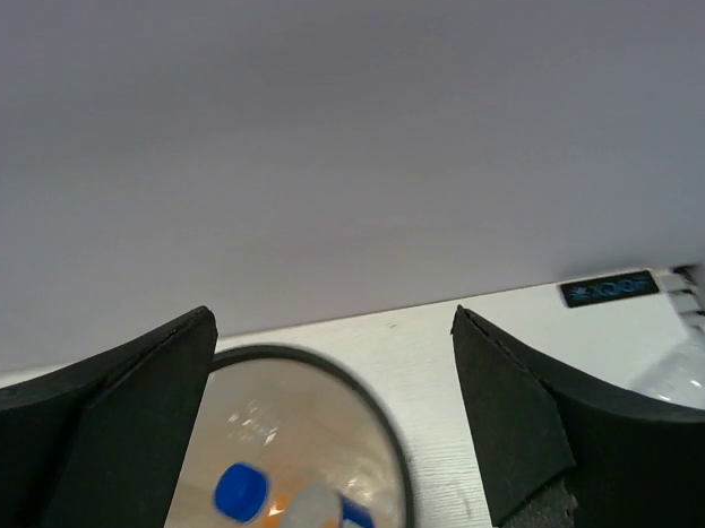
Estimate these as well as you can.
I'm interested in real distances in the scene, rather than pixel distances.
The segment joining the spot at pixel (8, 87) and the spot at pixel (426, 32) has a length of 0.273 metres.
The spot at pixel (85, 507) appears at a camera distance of 0.078 metres.
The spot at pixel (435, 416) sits 0.483 metres from the camera.
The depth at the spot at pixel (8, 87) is 0.289 metres.
